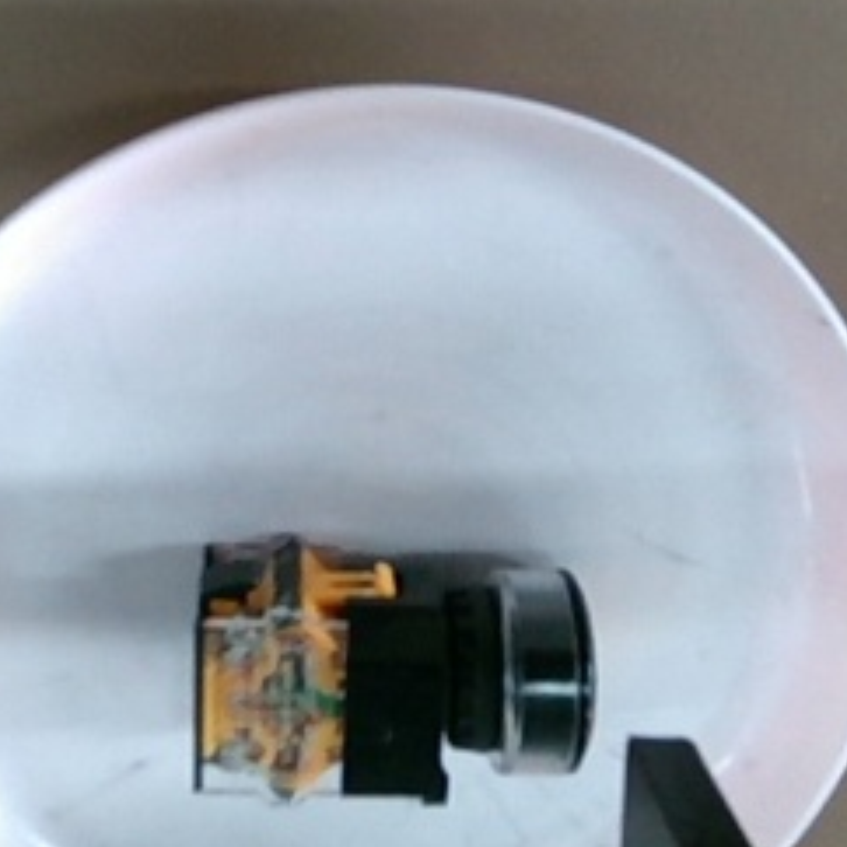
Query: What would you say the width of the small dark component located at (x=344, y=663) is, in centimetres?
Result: The small dark component located at (x=344, y=663): about 4 centimetres.
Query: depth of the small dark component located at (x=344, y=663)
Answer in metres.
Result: 0.21 metres, roughly.
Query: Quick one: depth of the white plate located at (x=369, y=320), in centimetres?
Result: Depth: 22 centimetres.
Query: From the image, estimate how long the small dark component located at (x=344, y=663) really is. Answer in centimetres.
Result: Looks like 6 centimetres.
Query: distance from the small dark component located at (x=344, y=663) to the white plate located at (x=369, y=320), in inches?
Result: The distance is about 2 inches.
